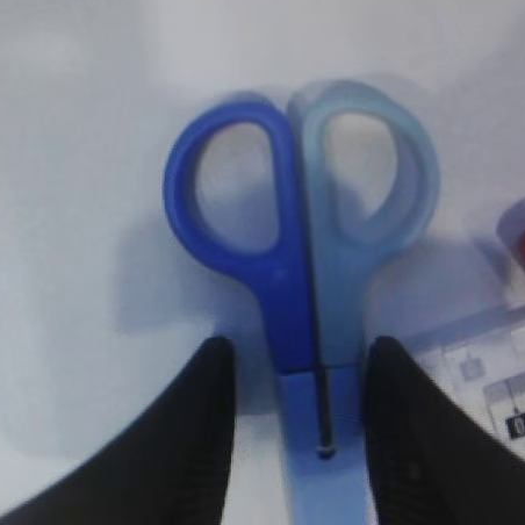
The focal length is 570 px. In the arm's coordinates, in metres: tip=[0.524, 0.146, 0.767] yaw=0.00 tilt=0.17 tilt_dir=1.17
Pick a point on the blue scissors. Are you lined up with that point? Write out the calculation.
Blue scissors: at (307, 281)
Where the gripper would land: (299, 377)
Offset right in the image ~ 0.001 m
Offset up in the image ~ 0.022 m
Image right, in the arm's axes = (cos(yaw), sin(yaw)) = (cos(0.00), sin(0.00)) = (1.000, 0.000)
Image up, in the arm's axes = (-sin(yaw), cos(yaw)) = (0.000, 1.000)
Move = offset right * image right + offset up * image up = 0.001 * (1.000, 0.000) + 0.022 * (0.000, 1.000) = (0.001, 0.022) m
New position = tip + move = (0.524, 0.146) + (0.001, 0.022) = (0.525, 0.168) m
Distance to move = sqrt(0.001**2 + 0.022**2) = 0.022 m
Lined up (within 0.02 m)? 0.022 >= 0.02, so no
